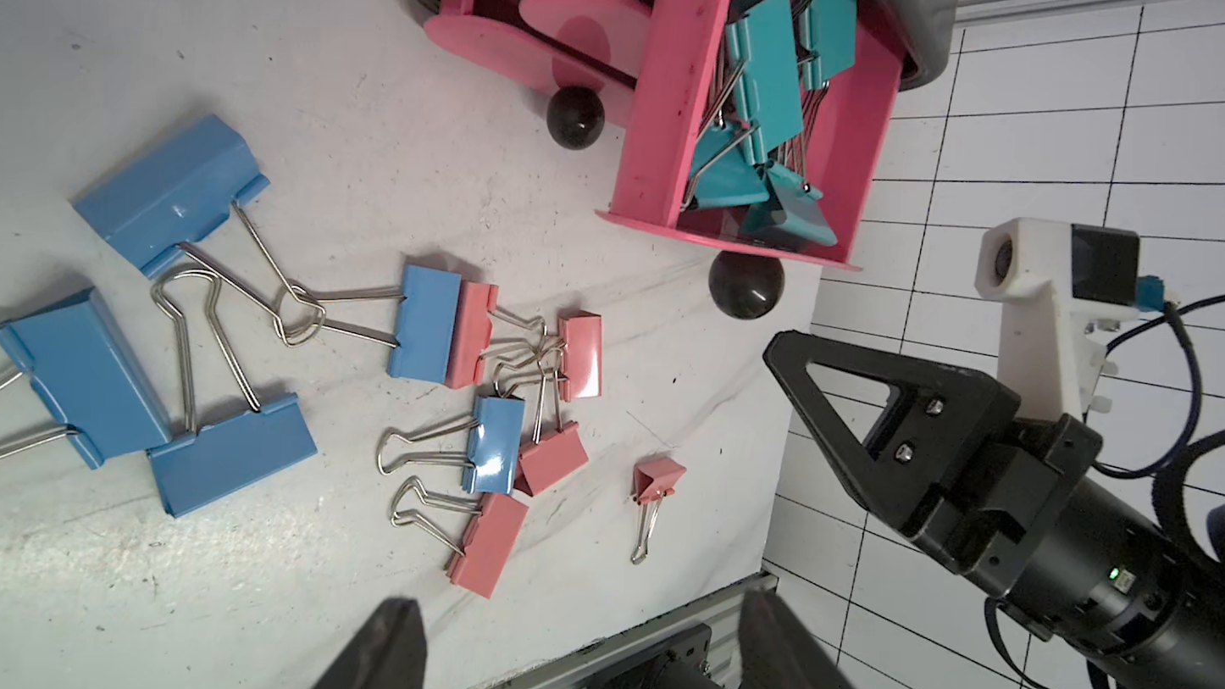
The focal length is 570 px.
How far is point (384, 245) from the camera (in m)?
0.265
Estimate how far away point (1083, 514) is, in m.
0.205
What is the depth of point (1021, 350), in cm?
22.2
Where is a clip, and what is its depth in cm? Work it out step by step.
Position in the image: (218, 458)
Edge pixels: (154, 283), (246, 485)
Size in pixels = √((246 − 154)² + (485 − 283)²) = 222 px
Actual size ≈ 7.7 cm
Distance = focal length × actual size / size in pixels = 570 × 7.7 / 222 = 19.8 cm
